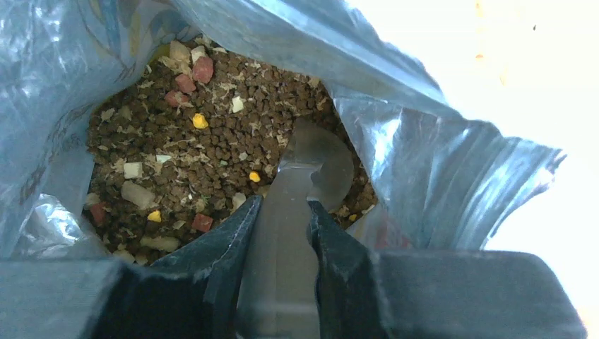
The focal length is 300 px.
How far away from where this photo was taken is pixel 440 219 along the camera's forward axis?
0.105 metres

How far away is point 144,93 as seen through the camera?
20.3 cm

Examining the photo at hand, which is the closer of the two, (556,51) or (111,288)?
(111,288)

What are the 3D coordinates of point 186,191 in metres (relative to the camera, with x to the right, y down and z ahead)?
(-0.080, 0.018, 0.222)

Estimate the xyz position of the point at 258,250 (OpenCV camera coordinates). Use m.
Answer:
(-0.014, 0.030, 0.109)

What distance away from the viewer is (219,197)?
0.232 metres

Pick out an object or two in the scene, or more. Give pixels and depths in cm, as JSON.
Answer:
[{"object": "pet food", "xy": [190, 163], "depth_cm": 22.1}, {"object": "grey scoop", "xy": [318, 166], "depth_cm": 18.1}]

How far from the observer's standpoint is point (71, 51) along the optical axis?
10.9cm

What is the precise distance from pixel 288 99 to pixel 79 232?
0.157m

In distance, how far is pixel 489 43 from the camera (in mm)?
350

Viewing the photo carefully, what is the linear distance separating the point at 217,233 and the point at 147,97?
0.146 metres

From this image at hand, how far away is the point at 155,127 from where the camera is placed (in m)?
0.208

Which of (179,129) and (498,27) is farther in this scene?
(498,27)

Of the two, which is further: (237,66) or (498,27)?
(498,27)

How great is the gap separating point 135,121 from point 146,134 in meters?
0.011

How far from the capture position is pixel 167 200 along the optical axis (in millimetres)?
216

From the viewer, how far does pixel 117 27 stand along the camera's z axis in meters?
0.128

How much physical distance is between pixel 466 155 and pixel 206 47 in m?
0.186
